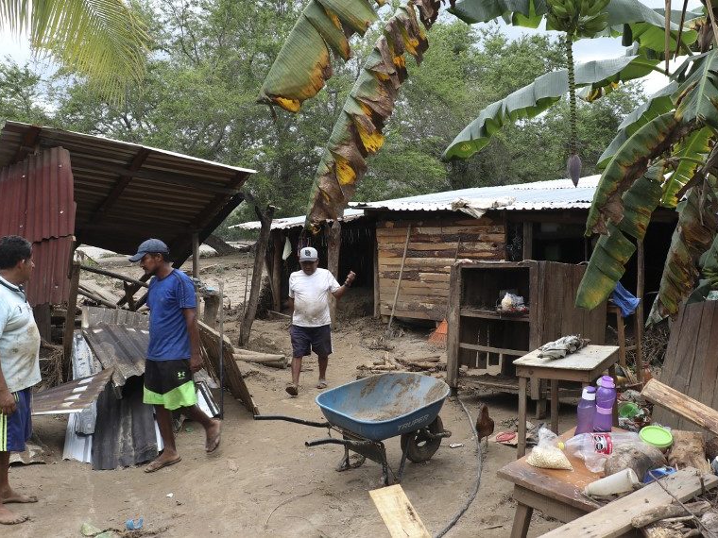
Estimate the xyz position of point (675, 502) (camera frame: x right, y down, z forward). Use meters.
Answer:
(1.60, 1.18, 2.98)

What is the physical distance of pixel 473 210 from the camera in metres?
11.1

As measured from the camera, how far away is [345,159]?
3.77 m

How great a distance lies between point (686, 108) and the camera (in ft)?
12.2

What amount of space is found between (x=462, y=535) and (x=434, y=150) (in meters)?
21.4

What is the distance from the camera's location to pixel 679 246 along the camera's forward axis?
15.1 ft

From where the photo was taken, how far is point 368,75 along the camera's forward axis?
4015 millimetres

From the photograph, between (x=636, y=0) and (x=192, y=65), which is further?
(x=192, y=65)

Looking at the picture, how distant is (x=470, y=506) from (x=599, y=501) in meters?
1.53

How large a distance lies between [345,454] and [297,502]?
28.3 inches

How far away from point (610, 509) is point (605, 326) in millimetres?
4391

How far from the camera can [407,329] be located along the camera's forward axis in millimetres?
12999

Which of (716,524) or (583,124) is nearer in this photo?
(716,524)

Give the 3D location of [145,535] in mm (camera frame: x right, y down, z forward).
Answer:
(-1517, 1904, 4320)

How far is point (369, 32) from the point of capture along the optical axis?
940 inches

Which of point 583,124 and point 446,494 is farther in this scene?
point 583,124

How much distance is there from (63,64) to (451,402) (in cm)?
596

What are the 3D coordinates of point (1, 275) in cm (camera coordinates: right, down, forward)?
(-252, 4, 429)

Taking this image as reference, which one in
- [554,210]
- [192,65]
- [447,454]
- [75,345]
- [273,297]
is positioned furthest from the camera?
[192,65]

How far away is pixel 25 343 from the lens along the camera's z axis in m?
4.35

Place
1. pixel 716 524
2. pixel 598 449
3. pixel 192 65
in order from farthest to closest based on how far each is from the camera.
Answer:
pixel 192 65, pixel 598 449, pixel 716 524

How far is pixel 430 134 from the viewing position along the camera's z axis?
967 inches

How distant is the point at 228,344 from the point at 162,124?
53.4ft
